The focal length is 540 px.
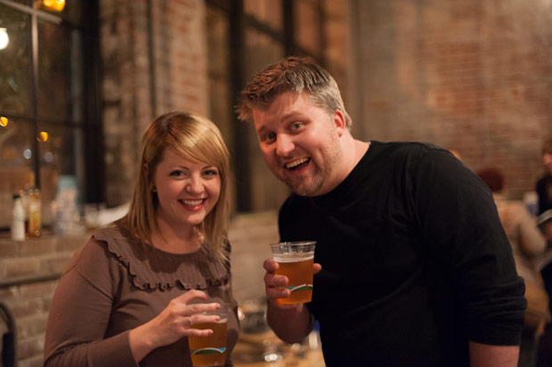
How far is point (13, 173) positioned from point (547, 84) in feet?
21.3

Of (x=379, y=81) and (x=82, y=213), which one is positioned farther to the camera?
(x=379, y=81)

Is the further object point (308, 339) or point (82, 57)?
point (82, 57)

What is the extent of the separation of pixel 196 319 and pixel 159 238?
0.44 metres

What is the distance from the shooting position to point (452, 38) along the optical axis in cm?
735

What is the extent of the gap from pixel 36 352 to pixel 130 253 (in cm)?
115

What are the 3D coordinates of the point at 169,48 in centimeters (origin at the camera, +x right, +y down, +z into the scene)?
(-72, -91, 364)

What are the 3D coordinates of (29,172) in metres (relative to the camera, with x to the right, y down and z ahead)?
(-1.30, -0.06, 2.84)

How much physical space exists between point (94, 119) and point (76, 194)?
2.26 ft

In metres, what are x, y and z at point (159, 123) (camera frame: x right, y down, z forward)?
(-0.39, -0.20, 1.80)

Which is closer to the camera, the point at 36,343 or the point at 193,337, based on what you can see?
the point at 193,337

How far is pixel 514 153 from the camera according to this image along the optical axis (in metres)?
7.04

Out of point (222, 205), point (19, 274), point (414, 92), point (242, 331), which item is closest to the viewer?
point (222, 205)

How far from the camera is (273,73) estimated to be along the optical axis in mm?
1648

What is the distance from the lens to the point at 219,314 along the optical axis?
150cm

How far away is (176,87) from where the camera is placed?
145 inches

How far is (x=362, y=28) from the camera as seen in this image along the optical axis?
794 cm

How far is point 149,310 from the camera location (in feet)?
5.41

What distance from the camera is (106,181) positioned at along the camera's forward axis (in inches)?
136

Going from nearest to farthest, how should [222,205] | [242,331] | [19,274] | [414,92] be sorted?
[222,205]
[19,274]
[242,331]
[414,92]

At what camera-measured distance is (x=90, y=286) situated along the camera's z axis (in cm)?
159

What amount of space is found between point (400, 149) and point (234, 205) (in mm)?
3467

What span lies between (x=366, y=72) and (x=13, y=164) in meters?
6.01
